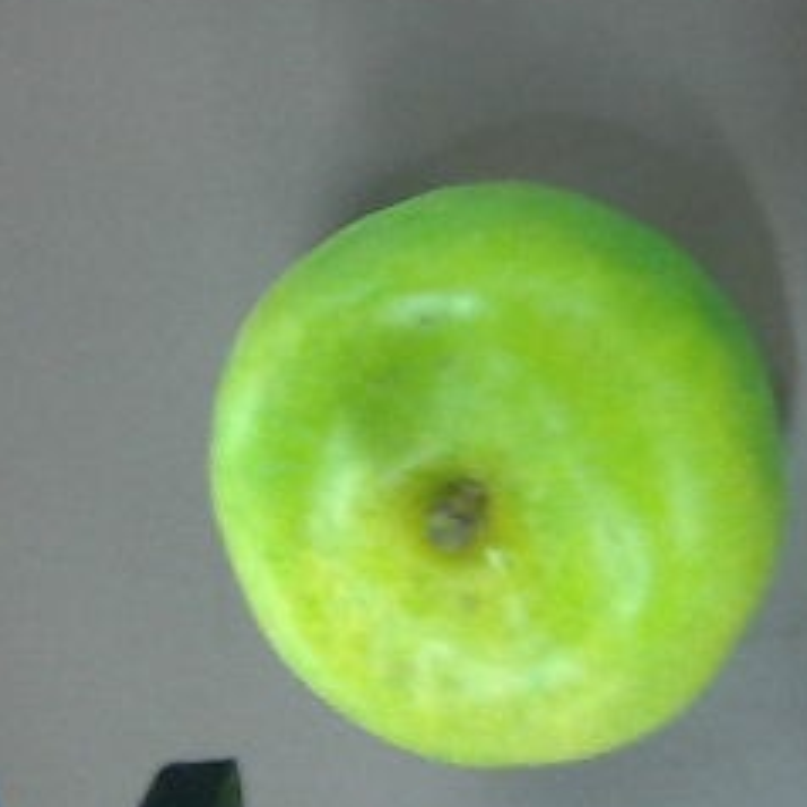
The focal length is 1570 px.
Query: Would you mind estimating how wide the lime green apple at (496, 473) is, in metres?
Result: 0.083
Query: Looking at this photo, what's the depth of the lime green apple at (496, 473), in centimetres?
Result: 21.4
